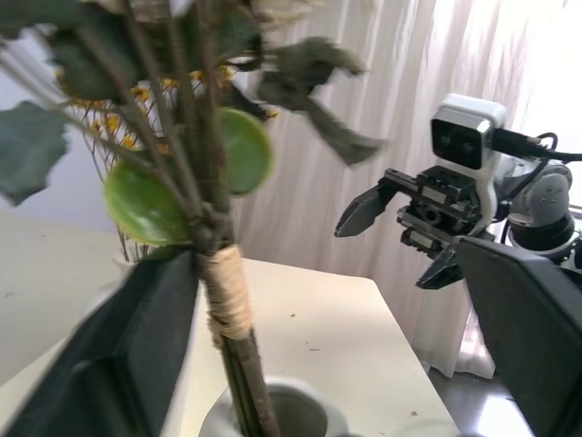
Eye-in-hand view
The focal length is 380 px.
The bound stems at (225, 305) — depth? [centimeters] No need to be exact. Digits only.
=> 11
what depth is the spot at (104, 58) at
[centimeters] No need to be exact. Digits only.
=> 9
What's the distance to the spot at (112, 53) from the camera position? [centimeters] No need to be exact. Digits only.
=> 9
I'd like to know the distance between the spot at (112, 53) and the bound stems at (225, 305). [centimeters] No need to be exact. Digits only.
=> 7
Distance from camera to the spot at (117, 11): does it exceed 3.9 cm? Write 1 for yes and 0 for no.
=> 1
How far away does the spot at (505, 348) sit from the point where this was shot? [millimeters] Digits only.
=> 79
